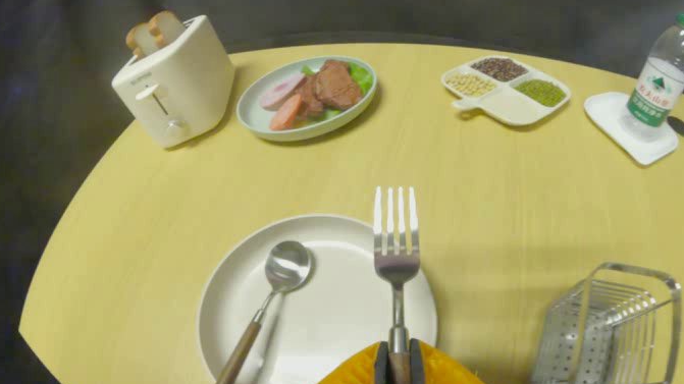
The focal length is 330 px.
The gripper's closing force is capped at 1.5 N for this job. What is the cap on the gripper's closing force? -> 1.5 N
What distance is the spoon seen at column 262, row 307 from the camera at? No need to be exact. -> 28 cm
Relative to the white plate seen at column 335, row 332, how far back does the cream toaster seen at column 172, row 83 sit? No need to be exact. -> 15 cm
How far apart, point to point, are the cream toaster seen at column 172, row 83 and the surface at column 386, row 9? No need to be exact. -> 45 cm
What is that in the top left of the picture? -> A toaster with bread in it
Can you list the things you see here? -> I see a toaster with bread, a plate of food, a divided dish, a bottle, a metal basket, a round plate, a spoon and a fork on a yellow table.
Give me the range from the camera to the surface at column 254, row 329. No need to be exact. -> 26 cm
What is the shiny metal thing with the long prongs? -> It is a fork.
